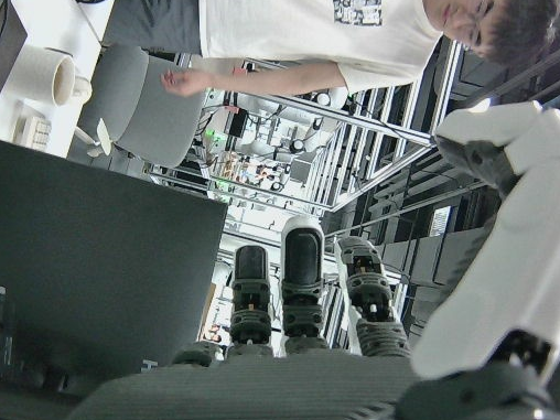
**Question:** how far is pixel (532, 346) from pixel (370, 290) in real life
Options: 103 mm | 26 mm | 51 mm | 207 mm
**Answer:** 103 mm

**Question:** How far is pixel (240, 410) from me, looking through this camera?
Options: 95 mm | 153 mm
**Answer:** 95 mm

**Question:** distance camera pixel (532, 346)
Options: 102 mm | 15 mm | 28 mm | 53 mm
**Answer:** 102 mm

